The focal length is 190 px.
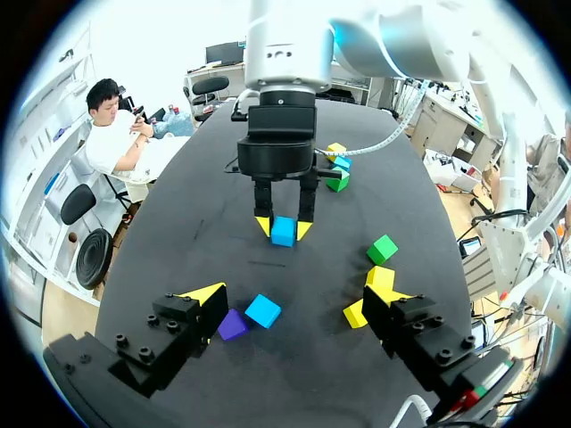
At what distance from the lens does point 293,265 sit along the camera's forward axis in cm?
25.9

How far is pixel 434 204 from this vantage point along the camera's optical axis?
1.098 ft

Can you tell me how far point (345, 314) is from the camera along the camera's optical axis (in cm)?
21.3

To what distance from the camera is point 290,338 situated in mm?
199

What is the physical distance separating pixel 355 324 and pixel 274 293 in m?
0.112

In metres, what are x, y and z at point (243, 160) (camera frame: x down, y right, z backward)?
(-0.049, -0.044, -0.153)

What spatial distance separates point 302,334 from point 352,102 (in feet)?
9.295

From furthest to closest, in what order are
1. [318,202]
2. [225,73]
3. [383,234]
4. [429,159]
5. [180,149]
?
1. [225,73]
2. [429,159]
3. [180,149]
4. [318,202]
5. [383,234]

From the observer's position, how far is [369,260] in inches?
10.36

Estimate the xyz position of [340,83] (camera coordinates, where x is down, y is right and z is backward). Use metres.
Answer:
(-1.849, 0.632, -2.037)

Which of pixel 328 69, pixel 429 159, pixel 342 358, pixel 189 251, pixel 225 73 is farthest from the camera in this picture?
pixel 225 73

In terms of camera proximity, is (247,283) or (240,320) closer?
(240,320)

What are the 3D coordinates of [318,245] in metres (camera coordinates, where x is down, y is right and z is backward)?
(0.041, 0.037, -0.278)

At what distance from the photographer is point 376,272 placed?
221 millimetres

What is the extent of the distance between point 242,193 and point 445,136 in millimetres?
2065

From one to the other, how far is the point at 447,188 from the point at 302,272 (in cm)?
206.7

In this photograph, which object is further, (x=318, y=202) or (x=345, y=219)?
(x=318, y=202)

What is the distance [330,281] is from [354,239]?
8.0cm

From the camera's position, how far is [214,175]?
0.366 m

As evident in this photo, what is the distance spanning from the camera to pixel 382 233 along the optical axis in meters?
0.292

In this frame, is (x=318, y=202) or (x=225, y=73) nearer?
(x=318, y=202)

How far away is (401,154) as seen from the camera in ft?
1.431

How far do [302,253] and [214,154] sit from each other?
323 mm
